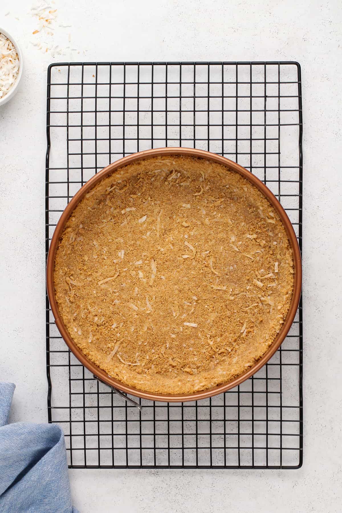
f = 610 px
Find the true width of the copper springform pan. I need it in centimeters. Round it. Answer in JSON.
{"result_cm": 23}

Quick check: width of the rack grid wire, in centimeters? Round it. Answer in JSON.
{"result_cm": 26}

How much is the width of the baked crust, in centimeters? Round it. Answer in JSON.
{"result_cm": 23}

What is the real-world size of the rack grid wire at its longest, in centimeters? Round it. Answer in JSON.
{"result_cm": 42}

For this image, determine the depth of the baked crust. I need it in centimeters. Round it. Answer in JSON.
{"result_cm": 59}

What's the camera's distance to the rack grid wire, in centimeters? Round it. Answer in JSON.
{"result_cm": 63}

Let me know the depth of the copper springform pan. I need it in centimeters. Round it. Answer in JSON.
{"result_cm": 55}

